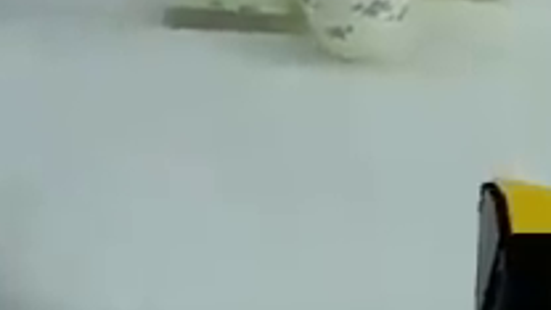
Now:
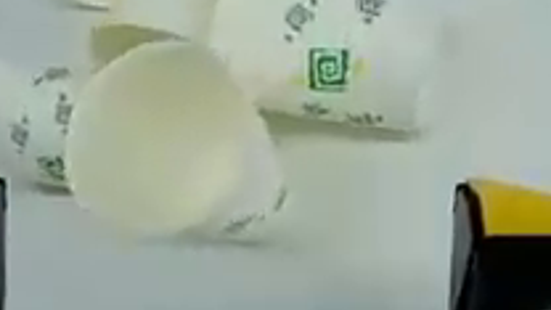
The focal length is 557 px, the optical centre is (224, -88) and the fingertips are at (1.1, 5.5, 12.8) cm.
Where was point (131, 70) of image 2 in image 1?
out of view
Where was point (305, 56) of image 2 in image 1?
out of view
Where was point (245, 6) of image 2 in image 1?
out of view
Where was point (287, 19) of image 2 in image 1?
out of view
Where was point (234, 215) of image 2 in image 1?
out of view
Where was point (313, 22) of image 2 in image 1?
out of view
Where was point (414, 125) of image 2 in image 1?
out of view
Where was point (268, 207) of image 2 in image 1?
[397, 11]
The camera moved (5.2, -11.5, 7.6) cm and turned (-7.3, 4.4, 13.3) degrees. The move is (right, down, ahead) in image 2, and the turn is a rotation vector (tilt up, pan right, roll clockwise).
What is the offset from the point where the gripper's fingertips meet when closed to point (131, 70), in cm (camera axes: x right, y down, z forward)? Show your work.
Same point in image 1: out of view, so can't triangulate
Estimated depth ≈ 19.2 cm
Right of the camera ≈ -3.3 cm
Down from the camera ≈ 5.6 cm
Offset = (right, down, depth) - fingertips = (-3.3, 5.6, 19.2) - (1.1, 5.5, 12.8) = (-4.4, 0.1, 6.4) cm
If I closed now, would that point be between the fingertips? no
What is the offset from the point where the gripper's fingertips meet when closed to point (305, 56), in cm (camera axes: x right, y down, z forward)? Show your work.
Same point in image 1: out of view, so can't triangulate
Estimated depth ≈ 19.5 cm
Right of the camera ≈ 2.9 cm
Down from the camera ≈ 5.2 cm
Offset = (right, down, depth) - fingertips = (2.9, 5.2, 19.5) - (1.1, 5.5, 12.8) = (1.8, -0.3, 6.7) cm
If I closed now, would that point be between the fingertips? no
